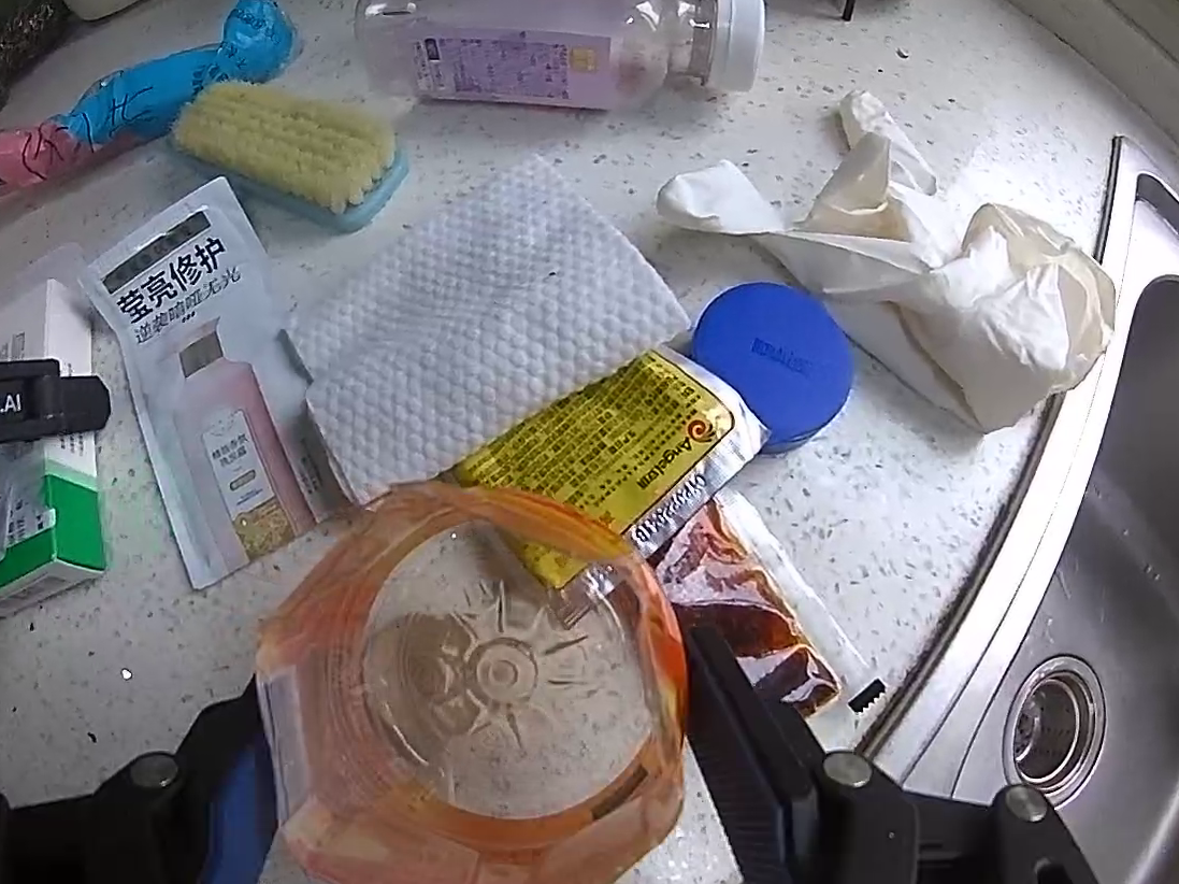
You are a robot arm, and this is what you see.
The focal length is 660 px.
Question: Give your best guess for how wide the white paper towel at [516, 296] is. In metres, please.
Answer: 0.099 m.

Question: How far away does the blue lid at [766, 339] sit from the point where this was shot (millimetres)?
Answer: 165 mm.

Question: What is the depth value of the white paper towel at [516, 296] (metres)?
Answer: 0.174 m.

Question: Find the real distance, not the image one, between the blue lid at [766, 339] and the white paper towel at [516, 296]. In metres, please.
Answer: 0.069 m.

